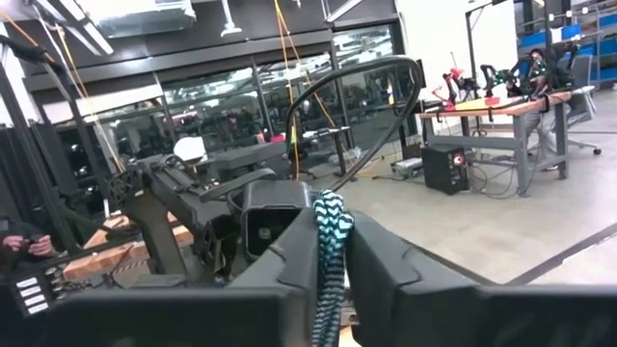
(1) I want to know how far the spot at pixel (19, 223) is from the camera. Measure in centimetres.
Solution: In this image, the depth of the spot at pixel (19, 223) is roughly 141.5 cm.
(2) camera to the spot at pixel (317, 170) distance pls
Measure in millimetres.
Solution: From the lens, the spot at pixel (317, 170) is about 5177 mm away.
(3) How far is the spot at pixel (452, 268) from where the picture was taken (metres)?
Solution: The spot at pixel (452, 268) appears at a camera distance of 2.095 m.
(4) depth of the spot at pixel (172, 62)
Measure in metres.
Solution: Seen from the camera, the spot at pixel (172, 62) lies at a depth of 4.295 m.
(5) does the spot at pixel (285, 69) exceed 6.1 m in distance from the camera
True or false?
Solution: False.
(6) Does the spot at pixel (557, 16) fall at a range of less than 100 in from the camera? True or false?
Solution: False.
